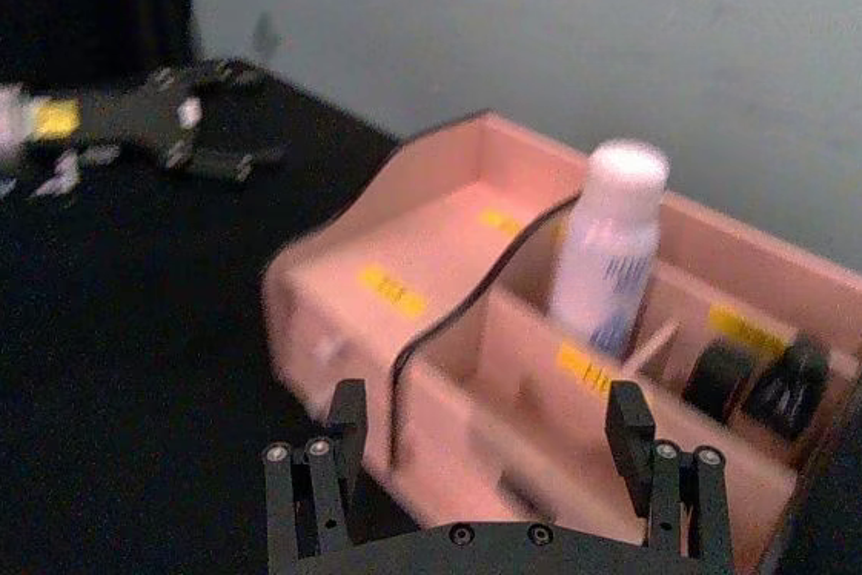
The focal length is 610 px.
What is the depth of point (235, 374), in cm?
39.1
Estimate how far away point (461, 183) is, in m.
0.449
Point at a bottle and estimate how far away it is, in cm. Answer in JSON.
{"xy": [610, 245], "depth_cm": 27.2}
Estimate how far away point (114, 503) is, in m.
0.313
